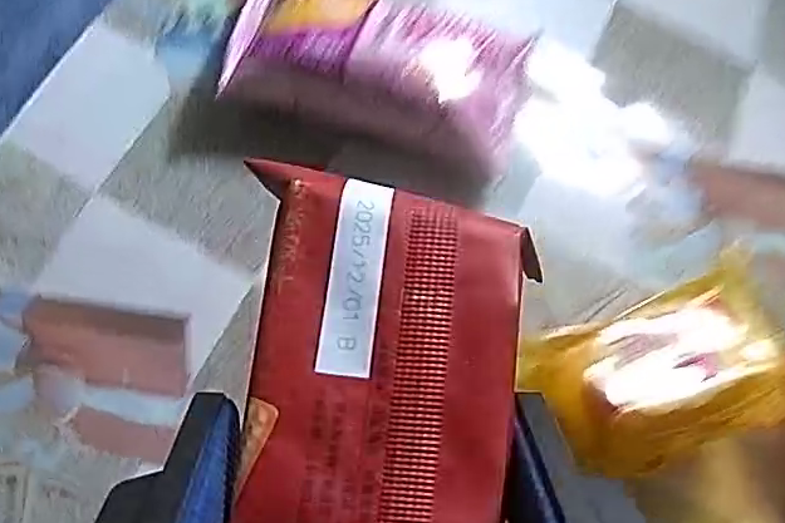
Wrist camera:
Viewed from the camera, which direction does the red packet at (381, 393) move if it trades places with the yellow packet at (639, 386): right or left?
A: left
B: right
B
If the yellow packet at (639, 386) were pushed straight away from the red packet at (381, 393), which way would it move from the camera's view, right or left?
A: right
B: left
A
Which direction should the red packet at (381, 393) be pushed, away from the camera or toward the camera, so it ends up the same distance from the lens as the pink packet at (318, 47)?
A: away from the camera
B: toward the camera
A
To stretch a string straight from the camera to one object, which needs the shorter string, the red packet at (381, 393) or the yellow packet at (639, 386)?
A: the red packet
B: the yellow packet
A
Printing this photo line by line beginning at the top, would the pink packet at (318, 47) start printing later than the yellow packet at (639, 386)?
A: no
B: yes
A
